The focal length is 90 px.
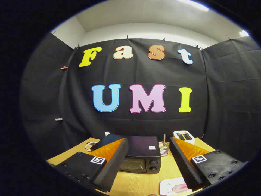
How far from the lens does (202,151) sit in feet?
0.198

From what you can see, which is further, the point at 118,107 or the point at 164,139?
the point at 118,107

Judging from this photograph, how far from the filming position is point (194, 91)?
0.829 meters

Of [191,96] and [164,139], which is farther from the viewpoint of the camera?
[191,96]

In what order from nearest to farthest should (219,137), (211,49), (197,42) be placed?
(219,137), (211,49), (197,42)

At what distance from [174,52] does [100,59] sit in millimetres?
899

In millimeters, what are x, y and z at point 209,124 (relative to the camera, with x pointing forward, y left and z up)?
(734, -953, -376)

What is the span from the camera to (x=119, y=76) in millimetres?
896

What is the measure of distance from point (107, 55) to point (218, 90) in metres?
1.418

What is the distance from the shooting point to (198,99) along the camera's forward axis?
81.9 centimetres

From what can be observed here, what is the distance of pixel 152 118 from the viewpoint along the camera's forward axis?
0.845 metres

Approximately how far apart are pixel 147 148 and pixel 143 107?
1.812 ft

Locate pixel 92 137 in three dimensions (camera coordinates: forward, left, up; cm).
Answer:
(86.2, 45.2, -48.8)

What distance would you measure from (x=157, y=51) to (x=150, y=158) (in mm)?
1128

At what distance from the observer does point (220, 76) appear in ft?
2.026

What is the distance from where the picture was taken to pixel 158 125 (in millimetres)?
831

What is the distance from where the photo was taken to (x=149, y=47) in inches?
35.52

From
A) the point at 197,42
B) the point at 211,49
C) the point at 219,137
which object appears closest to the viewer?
the point at 219,137

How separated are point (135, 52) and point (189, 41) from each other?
0.917 meters

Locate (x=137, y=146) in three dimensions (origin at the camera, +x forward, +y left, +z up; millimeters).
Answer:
(365, -21, -263)

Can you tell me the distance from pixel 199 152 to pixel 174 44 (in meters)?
1.322

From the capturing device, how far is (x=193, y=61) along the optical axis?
0.853 meters

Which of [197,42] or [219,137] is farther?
[197,42]
